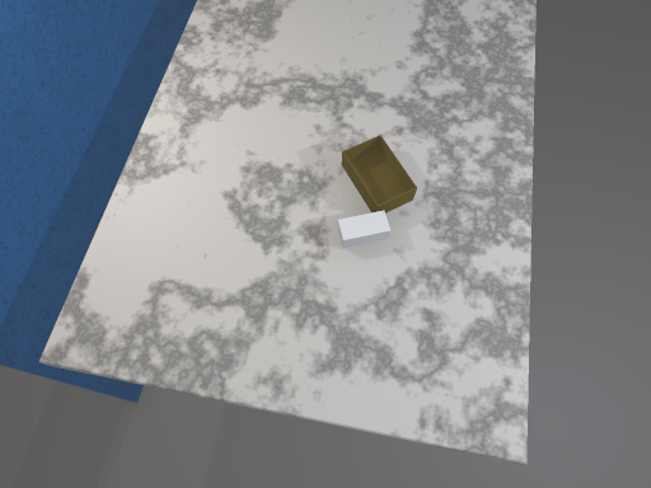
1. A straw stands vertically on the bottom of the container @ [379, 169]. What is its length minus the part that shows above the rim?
about 3.7 centimeters
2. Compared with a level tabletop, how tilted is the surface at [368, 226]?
about 1°
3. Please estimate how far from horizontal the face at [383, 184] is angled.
about 0°
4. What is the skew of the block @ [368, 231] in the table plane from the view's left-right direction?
about 13°
